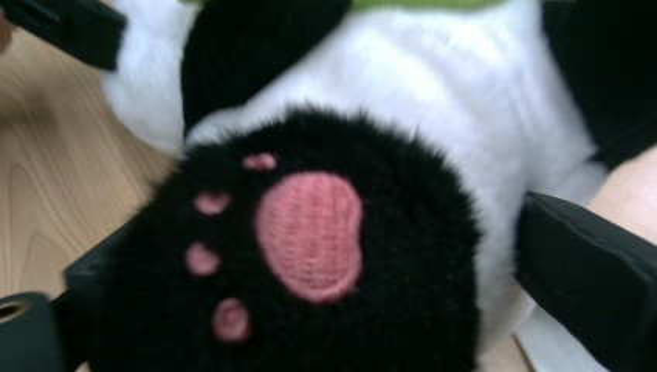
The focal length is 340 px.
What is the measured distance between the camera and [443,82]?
0.249ft

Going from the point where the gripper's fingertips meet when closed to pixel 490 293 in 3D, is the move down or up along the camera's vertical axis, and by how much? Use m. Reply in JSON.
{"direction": "down", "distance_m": 0.019}

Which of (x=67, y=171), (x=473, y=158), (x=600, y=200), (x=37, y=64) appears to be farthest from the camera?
(x=37, y=64)

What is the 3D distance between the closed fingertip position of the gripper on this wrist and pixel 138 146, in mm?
158

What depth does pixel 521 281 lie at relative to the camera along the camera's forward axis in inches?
3.13

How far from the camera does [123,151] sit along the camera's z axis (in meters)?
0.20

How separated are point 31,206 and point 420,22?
216mm

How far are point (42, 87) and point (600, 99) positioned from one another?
320 millimetres

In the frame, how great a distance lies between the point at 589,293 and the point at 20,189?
257 mm

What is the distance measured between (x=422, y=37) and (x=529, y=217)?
0.05 meters

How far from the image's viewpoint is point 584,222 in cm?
6.7

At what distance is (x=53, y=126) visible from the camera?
0.22m

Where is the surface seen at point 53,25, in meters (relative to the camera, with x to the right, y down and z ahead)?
(-0.098, -0.057, 0.120)

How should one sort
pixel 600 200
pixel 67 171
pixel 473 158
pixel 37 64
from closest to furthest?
pixel 473 158
pixel 600 200
pixel 67 171
pixel 37 64

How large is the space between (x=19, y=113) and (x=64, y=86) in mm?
33

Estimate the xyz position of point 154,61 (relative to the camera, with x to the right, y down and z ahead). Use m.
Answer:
(-0.063, -0.045, 0.122)

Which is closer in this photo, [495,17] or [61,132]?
[495,17]

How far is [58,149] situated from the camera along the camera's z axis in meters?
0.21

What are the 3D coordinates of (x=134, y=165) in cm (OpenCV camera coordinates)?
(-11.4, -1.2, 19.6)

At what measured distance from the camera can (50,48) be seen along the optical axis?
27.0 cm

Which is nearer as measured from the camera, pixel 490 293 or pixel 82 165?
pixel 490 293

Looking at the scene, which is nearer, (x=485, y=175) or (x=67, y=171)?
(x=485, y=175)

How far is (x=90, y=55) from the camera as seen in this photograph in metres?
0.13

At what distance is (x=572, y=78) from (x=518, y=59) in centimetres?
1.4

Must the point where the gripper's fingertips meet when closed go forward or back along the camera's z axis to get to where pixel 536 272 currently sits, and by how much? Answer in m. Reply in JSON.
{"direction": "back", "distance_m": 0.038}

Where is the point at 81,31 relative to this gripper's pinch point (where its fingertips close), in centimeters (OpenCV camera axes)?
(-9.8, -6.2, 0.9)

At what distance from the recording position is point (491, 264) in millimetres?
77
